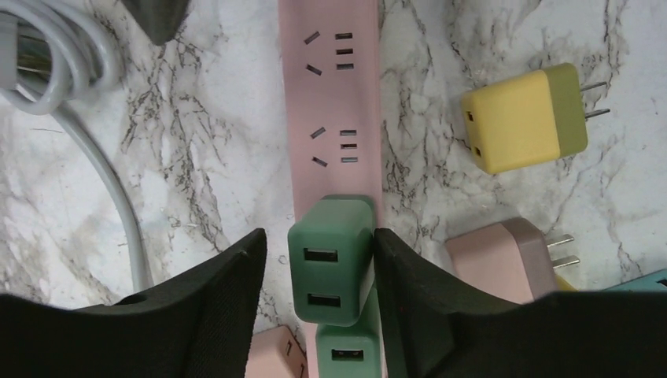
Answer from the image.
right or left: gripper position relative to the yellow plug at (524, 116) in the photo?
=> left
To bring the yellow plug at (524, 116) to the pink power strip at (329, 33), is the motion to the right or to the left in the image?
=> left
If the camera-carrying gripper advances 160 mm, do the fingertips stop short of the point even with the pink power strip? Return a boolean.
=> false
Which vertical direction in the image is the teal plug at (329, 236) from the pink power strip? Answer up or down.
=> down
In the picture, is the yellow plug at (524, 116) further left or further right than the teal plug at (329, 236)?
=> right
